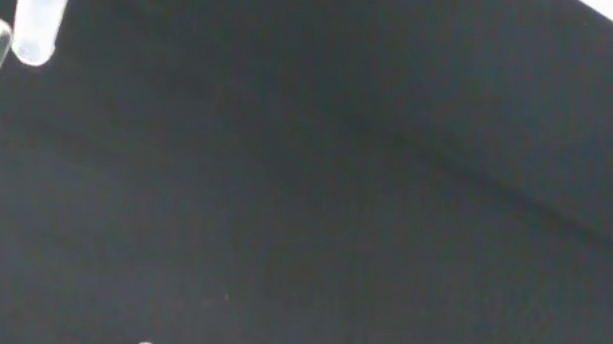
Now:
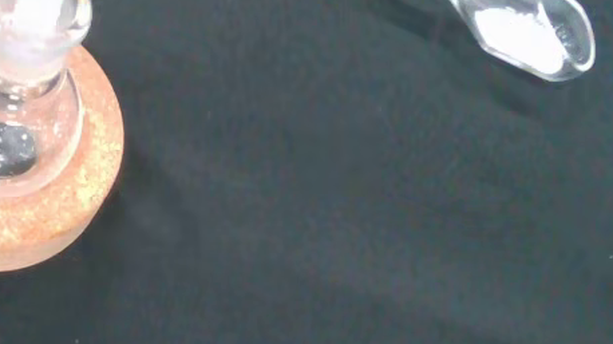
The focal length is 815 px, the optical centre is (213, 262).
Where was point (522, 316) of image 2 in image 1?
out of view
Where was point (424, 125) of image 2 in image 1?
out of view
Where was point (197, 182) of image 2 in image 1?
out of view
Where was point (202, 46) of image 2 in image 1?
out of view
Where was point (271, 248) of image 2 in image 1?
out of view
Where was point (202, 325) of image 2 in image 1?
out of view
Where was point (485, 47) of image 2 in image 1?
out of view
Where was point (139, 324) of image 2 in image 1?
out of view
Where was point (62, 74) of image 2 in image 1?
out of view
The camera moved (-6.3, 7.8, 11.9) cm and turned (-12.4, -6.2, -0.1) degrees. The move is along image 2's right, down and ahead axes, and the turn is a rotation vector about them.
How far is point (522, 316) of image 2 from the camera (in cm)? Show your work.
Same point in image 1: out of view, so can't triangulate
Estimated depth ≈ 32.7 cm
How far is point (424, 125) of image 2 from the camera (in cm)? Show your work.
Same point in image 1: out of view, so can't triangulate
Estimated depth ≈ 33.6 cm
